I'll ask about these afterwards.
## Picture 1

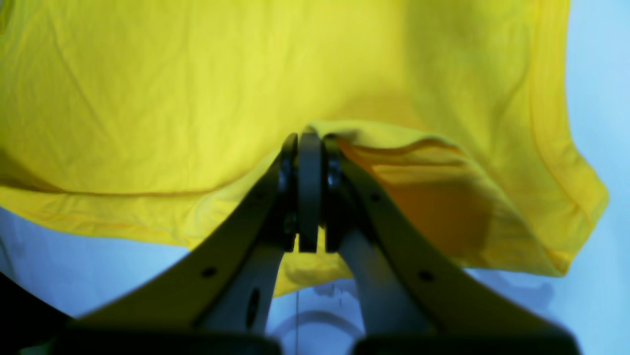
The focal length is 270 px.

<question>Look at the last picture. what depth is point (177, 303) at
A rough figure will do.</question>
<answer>0.05 m</answer>
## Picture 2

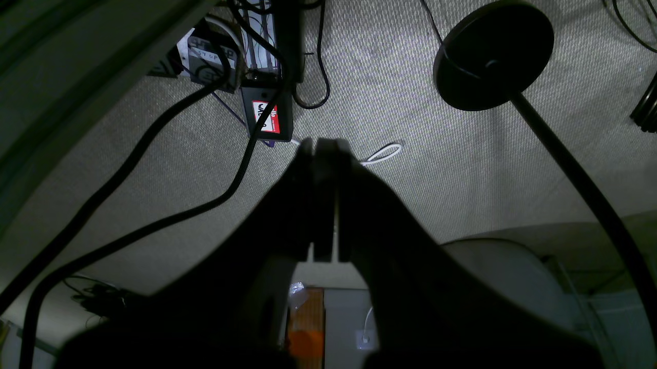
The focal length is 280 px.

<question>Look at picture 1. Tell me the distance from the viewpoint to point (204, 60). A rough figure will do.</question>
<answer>0.23 m</answer>
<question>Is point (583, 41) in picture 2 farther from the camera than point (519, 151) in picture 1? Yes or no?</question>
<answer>Yes</answer>
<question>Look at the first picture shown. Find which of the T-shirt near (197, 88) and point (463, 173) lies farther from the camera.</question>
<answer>The T-shirt near (197, 88)</answer>
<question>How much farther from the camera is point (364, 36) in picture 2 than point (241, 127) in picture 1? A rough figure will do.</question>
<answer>0.31 m</answer>
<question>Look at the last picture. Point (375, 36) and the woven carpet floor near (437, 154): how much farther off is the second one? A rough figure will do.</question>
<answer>0.22 m</answer>
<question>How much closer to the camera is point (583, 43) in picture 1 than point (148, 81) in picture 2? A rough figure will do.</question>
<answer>0.47 m</answer>
